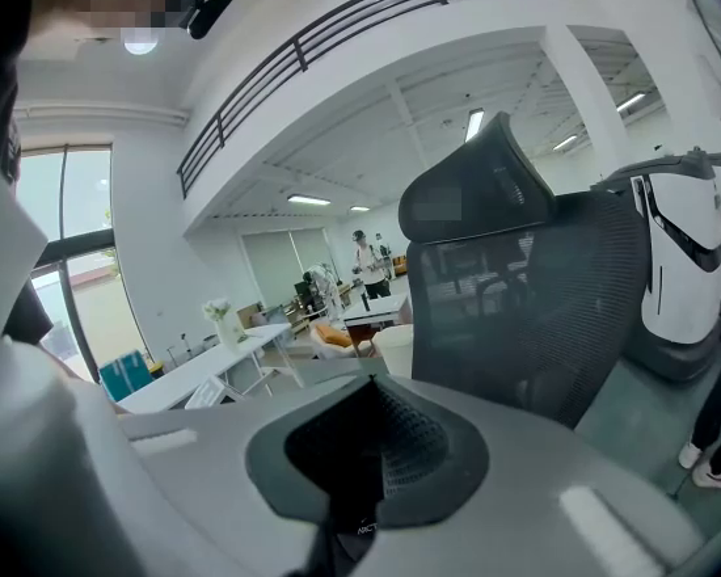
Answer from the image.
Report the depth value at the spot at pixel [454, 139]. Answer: roughly 9.6 ft
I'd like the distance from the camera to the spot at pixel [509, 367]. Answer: roughly 0.9 ft
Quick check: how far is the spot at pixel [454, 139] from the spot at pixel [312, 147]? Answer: roughly 8.6 ft
